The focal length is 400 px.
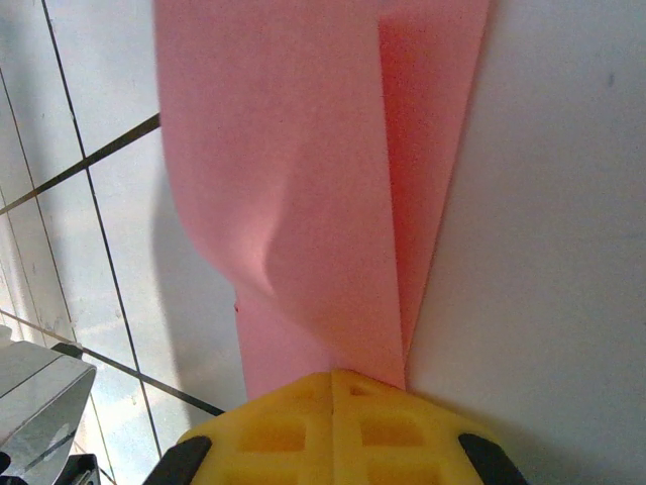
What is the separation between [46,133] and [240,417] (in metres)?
0.203

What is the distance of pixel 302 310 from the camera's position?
9.3 centimetres

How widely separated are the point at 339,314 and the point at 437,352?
2.2cm

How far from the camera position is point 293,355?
102 millimetres

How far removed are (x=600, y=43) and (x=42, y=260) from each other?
31.4cm

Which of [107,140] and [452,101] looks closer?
[452,101]

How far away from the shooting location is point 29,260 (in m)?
0.296

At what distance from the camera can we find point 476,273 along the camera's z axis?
2.58 inches

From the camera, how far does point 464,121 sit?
61 mm

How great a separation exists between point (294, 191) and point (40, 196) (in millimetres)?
222

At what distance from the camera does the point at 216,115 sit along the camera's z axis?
0.330ft

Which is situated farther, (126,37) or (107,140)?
(107,140)

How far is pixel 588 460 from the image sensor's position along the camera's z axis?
0.060m

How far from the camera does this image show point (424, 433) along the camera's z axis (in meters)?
0.065

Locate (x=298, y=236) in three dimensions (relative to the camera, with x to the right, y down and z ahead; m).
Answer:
(-0.005, -0.002, 0.088)

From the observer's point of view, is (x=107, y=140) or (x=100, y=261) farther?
(x=100, y=261)

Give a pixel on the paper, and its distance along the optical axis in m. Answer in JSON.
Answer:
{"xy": [292, 152], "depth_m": 0.081}

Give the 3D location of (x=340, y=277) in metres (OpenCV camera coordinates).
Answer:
(0.004, 0.006, 0.083)
